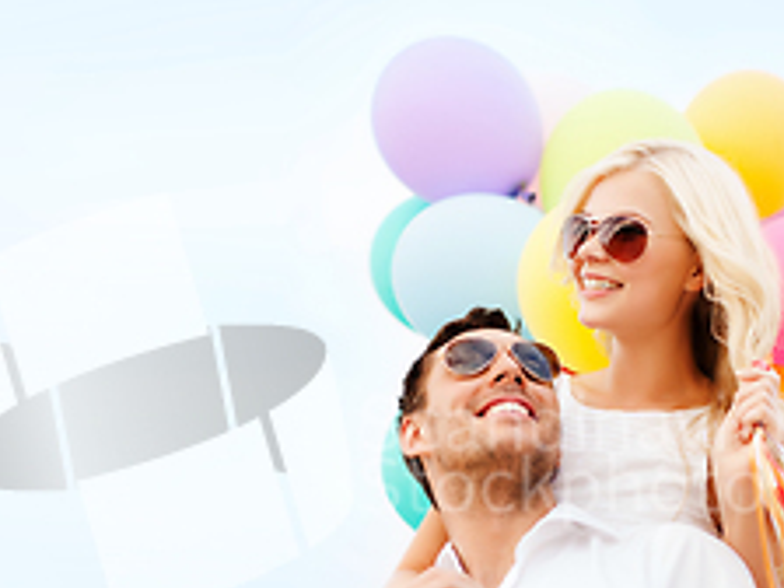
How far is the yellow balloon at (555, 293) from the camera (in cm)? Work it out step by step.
Endpoints: (540, 220), (598, 369)
Physical size ≈ 35.8 cm
Size in the image = √((598 − 540)² + (369 − 220)²) = 160 px
Focal length ≈ 1100 px
Depth = focal length × physical size / size in the image = 1100 × 35.8 / 160 = 246.1 cm
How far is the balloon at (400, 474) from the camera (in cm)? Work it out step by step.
Endpoints: (391, 414), (413, 529)
Physical size ≈ 30.1 cm
Size in the image = √((413 − 391)² + (529 − 414)²) = 117 px
Depth = focal length × physical size / size in the image = 1100 × 30.1 / 117 = 283.0 cm
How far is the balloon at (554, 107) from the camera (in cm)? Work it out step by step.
Endpoints: (541, 72), (541, 141)
Physical size ≈ 20.3 cm
Size in the image = 141 − 72 = 69 px
Depth = focal length × physical size / size in the image = 1100 × 20.3 / 69 = 323.6 cm
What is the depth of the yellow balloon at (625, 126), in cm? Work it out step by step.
Endpoints: (539, 200), (695, 130)
Physical size ≈ 41.0 cm
Size in the image = √((695 − 539)² + (200 − 130)²) = 171 px
Depth = focal length × physical size / size in the image = 1100 × 41.0 / 171 = 263.7 cm
